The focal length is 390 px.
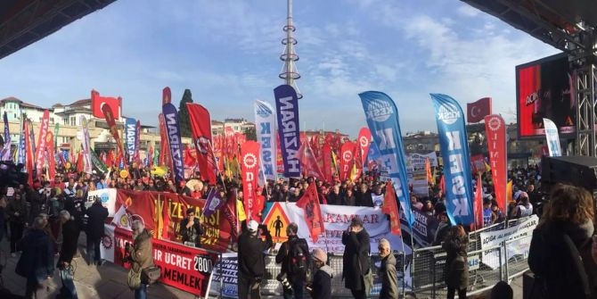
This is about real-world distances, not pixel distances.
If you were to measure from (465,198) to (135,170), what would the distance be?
54.3 ft

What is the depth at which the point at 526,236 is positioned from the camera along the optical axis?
27.0 ft

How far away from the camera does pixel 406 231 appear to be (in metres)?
9.63

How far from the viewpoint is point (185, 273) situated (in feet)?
23.4

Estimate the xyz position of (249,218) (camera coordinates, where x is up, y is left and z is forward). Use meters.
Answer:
(-1.55, 1.10, 8.83)

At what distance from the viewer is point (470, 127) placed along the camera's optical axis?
4647 cm

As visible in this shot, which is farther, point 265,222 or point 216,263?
point 265,222

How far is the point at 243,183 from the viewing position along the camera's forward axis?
9242mm

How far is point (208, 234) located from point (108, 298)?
2710mm

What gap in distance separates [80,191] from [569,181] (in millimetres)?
13048

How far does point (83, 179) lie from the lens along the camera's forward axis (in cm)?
1630

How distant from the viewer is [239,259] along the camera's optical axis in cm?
612

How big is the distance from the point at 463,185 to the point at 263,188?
634 cm

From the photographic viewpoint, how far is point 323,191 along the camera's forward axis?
1362 cm

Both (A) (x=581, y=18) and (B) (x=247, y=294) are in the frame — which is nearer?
(B) (x=247, y=294)

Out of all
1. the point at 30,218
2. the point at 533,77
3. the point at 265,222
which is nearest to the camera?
the point at 265,222

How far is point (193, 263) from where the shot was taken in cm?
702

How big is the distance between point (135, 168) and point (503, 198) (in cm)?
1704

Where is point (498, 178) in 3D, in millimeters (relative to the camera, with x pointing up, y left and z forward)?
(-664, -4517, 8820)

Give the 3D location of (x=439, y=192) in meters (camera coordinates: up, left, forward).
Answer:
(-1.47, -4.86, 13.44)

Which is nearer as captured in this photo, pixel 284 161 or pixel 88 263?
pixel 88 263

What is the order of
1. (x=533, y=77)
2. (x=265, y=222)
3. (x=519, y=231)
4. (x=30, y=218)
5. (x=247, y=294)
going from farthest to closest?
(x=533, y=77) > (x=30, y=218) > (x=265, y=222) > (x=519, y=231) > (x=247, y=294)

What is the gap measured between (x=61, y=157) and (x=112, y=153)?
3.86 metres
